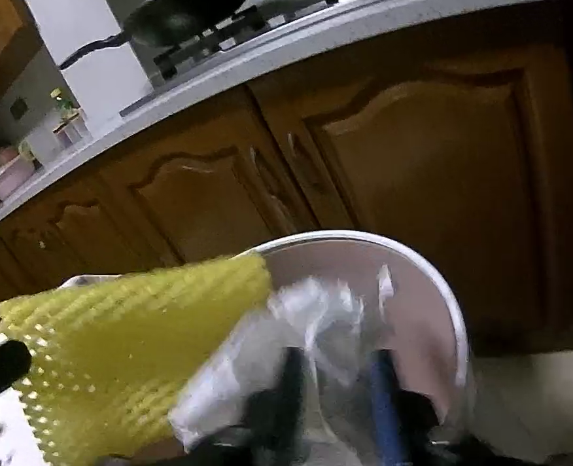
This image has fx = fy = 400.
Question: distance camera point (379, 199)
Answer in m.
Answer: Estimated at 0.634 metres.

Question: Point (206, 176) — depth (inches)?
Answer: Estimated at 28.8 inches.

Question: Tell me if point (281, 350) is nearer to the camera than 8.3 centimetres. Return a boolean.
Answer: False

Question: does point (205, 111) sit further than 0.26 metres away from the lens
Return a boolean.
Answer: True

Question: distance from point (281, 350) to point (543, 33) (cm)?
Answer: Close to 49.1 centimetres.

